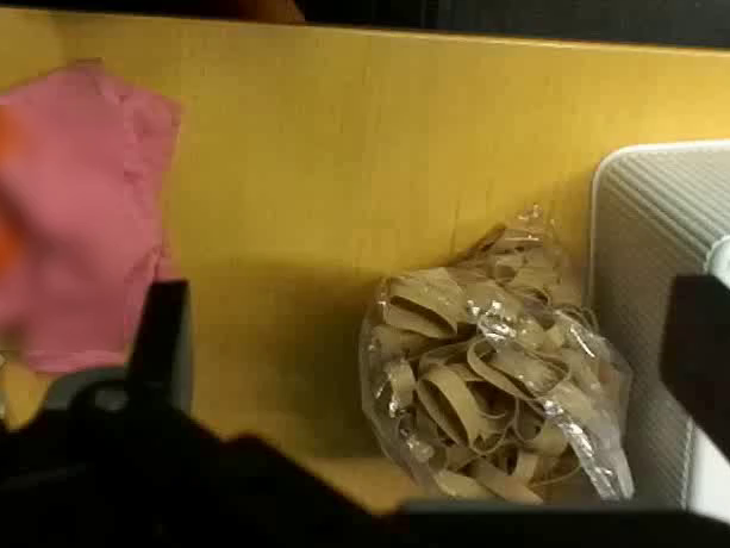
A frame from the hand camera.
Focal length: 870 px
Query: Is it the spot at pixel (403, 450) or the spot at pixel (636, 19) that's closer to the camera?
Result: the spot at pixel (403, 450)
Query: How far away from the viewer does the spot at pixel (486, 273) sit?
Result: 588 millimetres
Query: Tell me how far into the scene the spot at pixel (609, 293) sits, measured from the camera.
Result: 600 millimetres
Query: Say the depth of the spot at pixel (329, 162).
Result: 598 millimetres
Query: What's the range from the camera to the spot at pixel (461, 228)?
Result: 618 millimetres
Query: How far is the spot at pixel (331, 253) from me, looking through this camera?
Result: 620 millimetres
